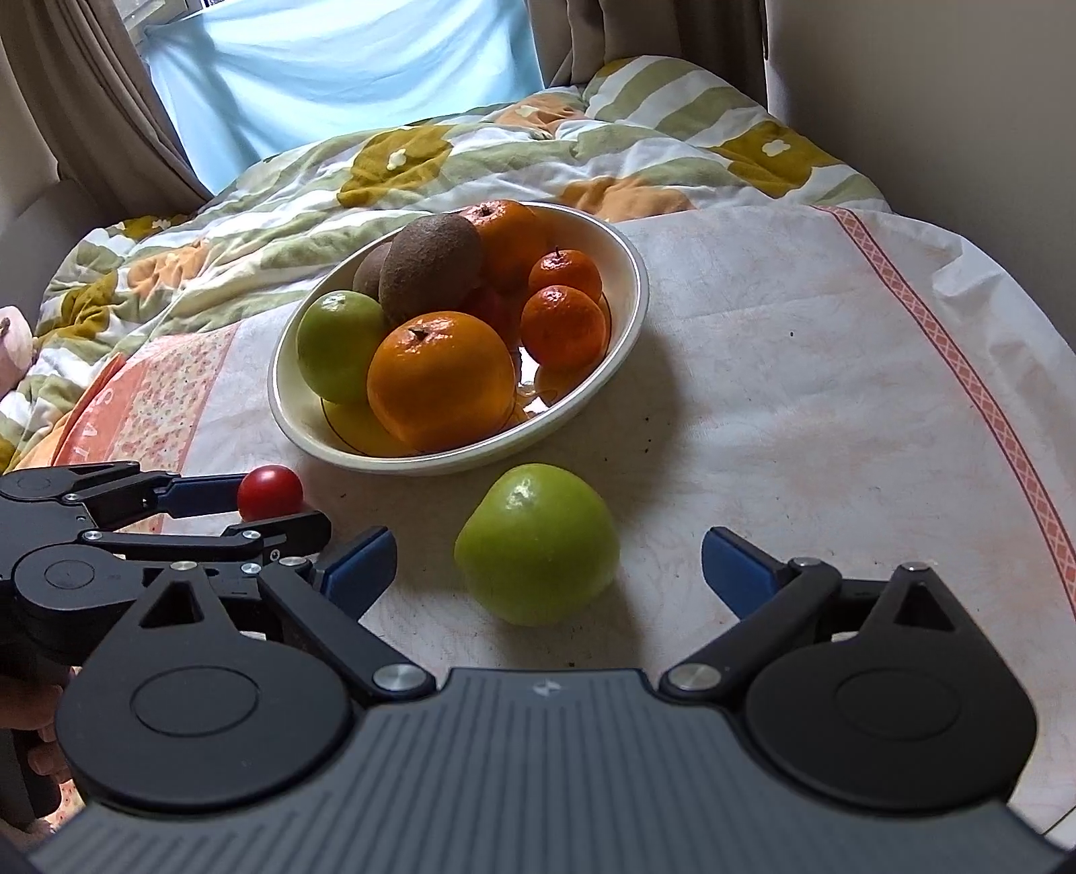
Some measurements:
the green apple at pixel [539, 547] camera distance - 143 mm
the green apple at pixel [539, 547] aperture needed - 52 mm
camera range to the cloth at pixel [656, 138] - 730 mm
the orange at pixel [442, 374] distance from lens - 189 mm
